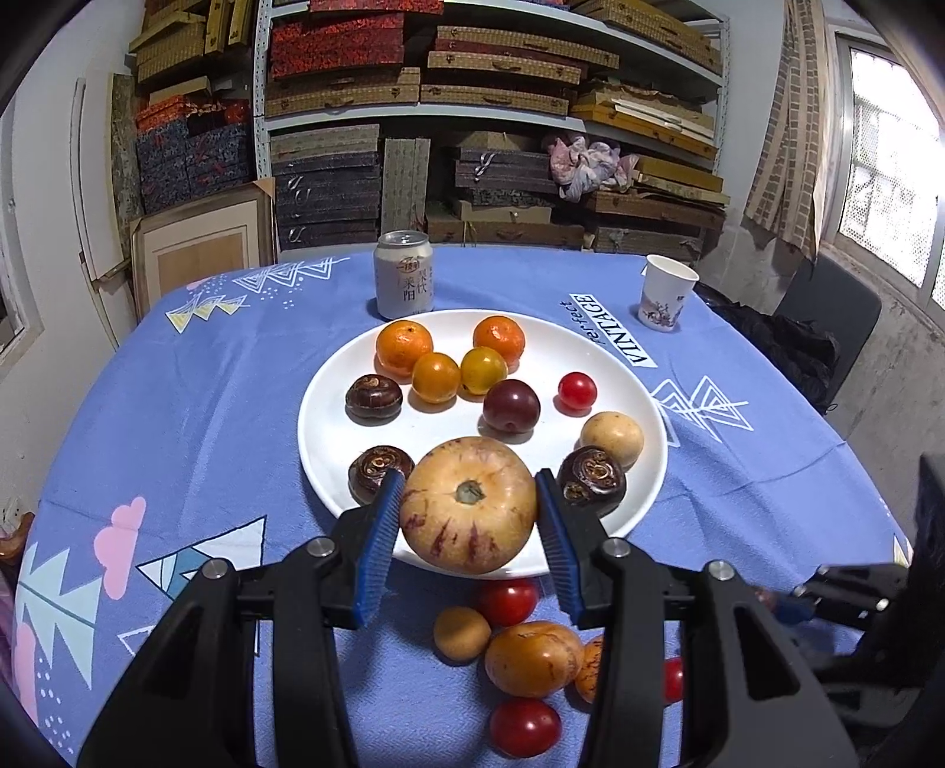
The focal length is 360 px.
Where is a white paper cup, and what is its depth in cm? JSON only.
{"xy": [664, 292], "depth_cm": 39.1}
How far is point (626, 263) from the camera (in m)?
0.602
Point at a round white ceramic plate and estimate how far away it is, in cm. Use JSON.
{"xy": [331, 430], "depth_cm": 24.0}
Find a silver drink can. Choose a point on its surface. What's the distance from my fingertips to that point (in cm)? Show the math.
Where the fingertips would meet: pixel (466, 484), depth ≈ 13.1 cm
Silver drink can: pixel (405, 274), depth ≈ 35.8 cm
Ahead = object depth - fingertip depth = 35.8 - 13.1 = 22.7 cm
Right of the fingertips ≈ -6.3 cm
Down from the fingertips ≈ -15.3 cm
Straight-line distance = sqrt(ahead^2 + right^2 + down^2) = sqrt(22.7^2 + (-6.3)^2 + (-15.3)^2) = 28.1 cm
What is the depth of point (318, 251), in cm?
122.9
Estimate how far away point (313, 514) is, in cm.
20.8
